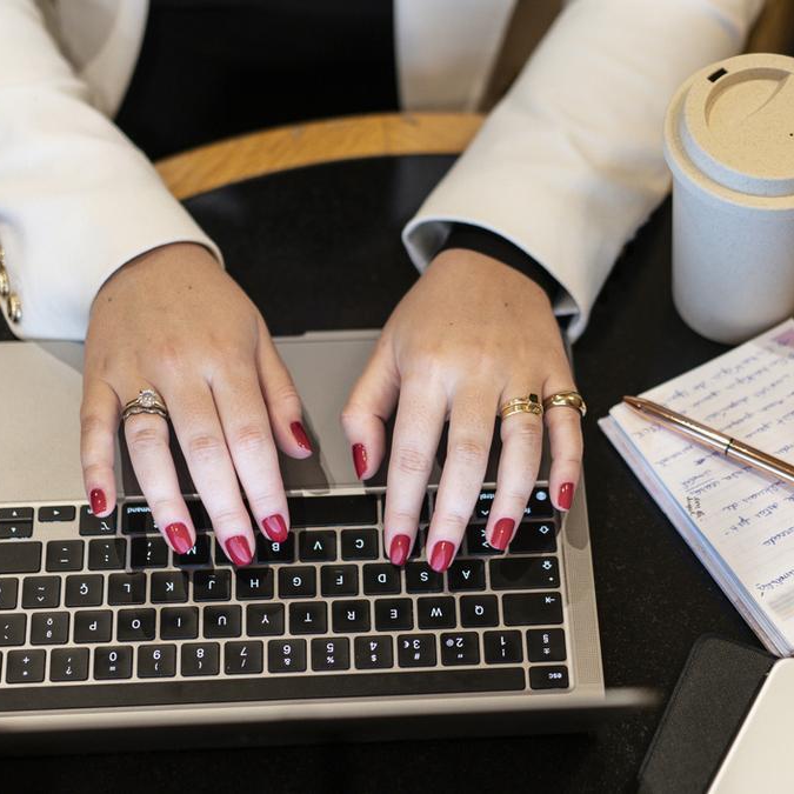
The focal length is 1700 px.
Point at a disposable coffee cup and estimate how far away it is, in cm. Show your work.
Position in the image: (755, 187)
Opposite edges: (721, 339), (784, 57)
Apparent size = sqrt((784 - 721)^2 + (339 - 57)^2) = 289 px
True size: about 12.5 cm
Distance = focal length * true size / apparent size = 1700 * 12.5 / 289 = 73.5 cm
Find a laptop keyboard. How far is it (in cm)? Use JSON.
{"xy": [239, 624], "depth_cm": 72.9}
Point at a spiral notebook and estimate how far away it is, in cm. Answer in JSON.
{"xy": [785, 526], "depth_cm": 76.6}
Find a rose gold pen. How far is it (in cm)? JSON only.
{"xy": [789, 473], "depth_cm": 77.1}
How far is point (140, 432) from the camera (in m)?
0.75
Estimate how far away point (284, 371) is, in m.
0.79
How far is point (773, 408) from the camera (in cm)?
80.2
